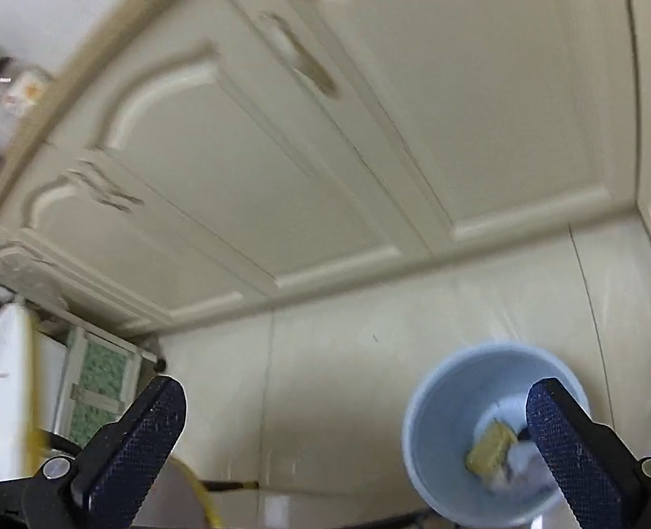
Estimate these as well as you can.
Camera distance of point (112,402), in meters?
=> Close to 1.072 m.
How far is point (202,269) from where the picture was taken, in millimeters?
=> I'd say 911 mm.
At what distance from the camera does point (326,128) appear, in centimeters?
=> Looks like 54.7 cm.
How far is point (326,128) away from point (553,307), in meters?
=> Roughly 0.551 m.
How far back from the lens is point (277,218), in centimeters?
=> 73.6 cm or so.
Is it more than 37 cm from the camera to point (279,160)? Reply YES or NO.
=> YES.
